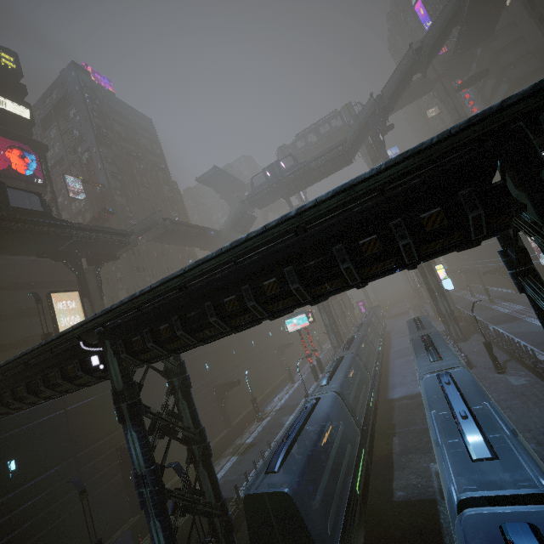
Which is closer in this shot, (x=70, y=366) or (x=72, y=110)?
(x=70, y=366)

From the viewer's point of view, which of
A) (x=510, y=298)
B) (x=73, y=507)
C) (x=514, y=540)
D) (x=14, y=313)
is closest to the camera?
(x=514, y=540)

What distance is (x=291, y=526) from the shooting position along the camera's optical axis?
8.87 m

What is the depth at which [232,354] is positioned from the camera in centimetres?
3756

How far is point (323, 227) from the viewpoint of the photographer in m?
6.38

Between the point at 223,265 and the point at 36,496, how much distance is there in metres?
20.1

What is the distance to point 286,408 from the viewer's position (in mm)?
30656

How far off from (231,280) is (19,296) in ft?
106

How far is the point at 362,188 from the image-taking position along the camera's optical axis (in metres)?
5.98

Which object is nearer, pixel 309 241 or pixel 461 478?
pixel 309 241

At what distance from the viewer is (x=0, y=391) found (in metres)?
13.2

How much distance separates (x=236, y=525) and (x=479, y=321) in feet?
109

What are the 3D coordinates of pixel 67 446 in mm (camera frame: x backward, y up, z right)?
(-18406, -11820, -13833)

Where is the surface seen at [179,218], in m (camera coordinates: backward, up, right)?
(-55.47, 11.01, -18.81)

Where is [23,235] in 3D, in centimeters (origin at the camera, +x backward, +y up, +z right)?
(-2206, 300, -2017)

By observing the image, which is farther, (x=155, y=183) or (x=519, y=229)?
(x=155, y=183)

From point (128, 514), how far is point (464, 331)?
129 ft

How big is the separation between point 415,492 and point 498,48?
6451 cm

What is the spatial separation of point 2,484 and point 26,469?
1112 millimetres

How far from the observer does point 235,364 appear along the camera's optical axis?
36.9 meters

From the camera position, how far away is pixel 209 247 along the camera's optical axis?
169ft

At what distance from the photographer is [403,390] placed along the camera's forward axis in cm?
2691

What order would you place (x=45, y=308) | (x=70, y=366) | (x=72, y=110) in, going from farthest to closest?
(x=72, y=110), (x=45, y=308), (x=70, y=366)
